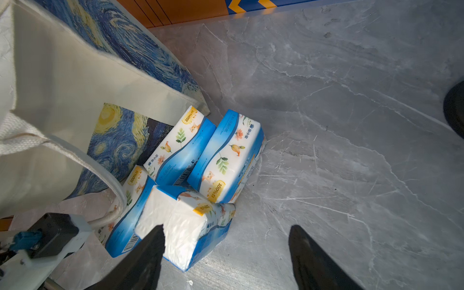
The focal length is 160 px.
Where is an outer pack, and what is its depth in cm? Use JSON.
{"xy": [225, 155], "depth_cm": 25.0}
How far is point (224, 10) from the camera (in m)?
0.468
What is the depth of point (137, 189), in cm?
28.0
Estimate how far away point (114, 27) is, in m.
0.248
